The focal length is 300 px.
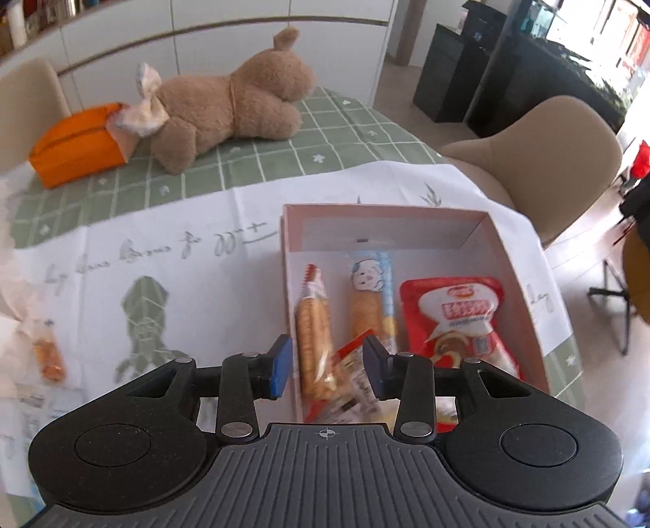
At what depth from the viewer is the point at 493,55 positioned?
1471mm

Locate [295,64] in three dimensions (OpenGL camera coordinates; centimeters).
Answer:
(-3.7, 25.7, -31.9)

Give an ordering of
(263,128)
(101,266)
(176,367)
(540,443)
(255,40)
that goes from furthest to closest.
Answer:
1. (255,40)
2. (263,128)
3. (101,266)
4. (176,367)
5. (540,443)

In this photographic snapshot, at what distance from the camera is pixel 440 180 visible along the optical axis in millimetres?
380

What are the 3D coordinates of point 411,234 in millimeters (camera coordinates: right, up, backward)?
(82, 32, -280)

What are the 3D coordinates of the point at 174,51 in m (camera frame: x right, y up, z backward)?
(-0.541, 0.779, -0.781)

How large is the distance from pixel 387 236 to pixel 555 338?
0.24 meters

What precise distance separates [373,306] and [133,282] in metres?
0.23

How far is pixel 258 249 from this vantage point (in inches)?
11.46

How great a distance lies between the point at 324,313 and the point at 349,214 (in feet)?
0.30

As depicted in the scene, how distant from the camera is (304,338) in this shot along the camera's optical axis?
19.2 cm

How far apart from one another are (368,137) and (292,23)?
86.7 cm

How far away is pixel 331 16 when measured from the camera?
0.87 metres

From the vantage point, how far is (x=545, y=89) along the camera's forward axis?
1434 millimetres

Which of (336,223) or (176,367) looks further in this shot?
(336,223)

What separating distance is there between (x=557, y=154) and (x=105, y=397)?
1.07 meters

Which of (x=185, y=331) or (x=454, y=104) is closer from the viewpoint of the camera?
(x=185, y=331)

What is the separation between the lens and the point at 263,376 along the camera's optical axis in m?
0.09

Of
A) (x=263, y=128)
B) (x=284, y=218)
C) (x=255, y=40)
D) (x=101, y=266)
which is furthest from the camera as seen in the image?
(x=255, y=40)

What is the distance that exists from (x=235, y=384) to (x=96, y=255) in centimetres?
29.3

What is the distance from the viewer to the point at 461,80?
5.364 feet

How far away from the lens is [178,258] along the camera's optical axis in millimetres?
275
